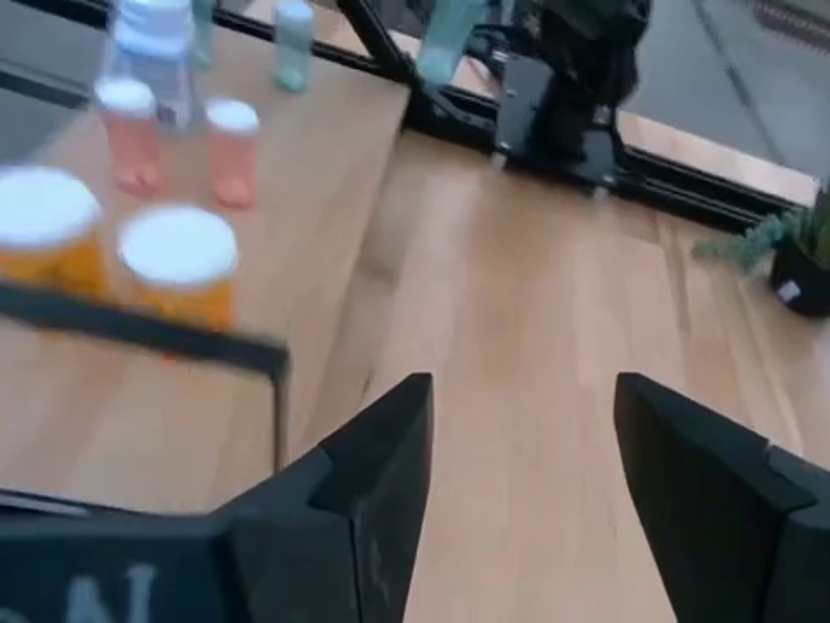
Relative to the gripper, the white bottle near [153, 42] is on the left.
Viewed through the wrist-mounted camera, the white bottle near [153, 42] is displaced vertically from the gripper's boresight by 9 cm up.
Centering the tool tip on the white cap near [25, 206] calls for a sideways translation of 19 cm to the left.
The axial distance from the jaws to the white cap near [25, 206] is 12 cm.
The remaining forward travel before the fingers are even with the white bottle near [153, 42] is 26 cm.
